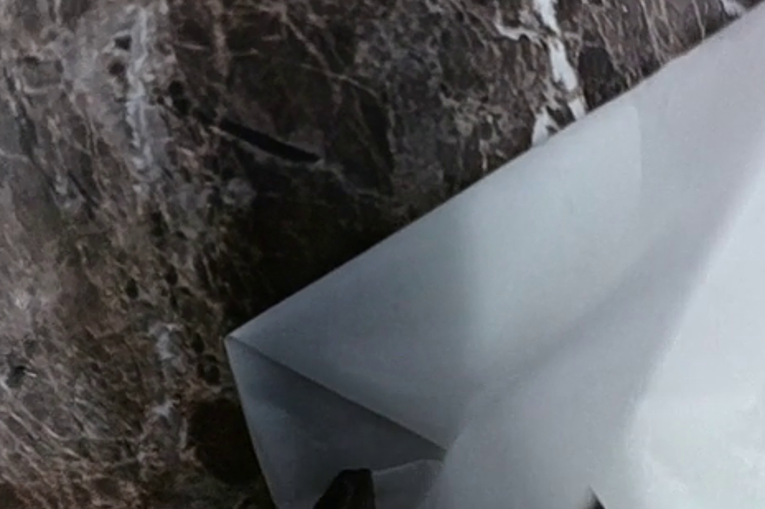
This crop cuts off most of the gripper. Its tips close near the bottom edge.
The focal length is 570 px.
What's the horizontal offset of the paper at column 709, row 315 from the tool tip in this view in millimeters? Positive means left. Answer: -74
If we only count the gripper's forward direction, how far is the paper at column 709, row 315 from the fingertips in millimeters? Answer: 62
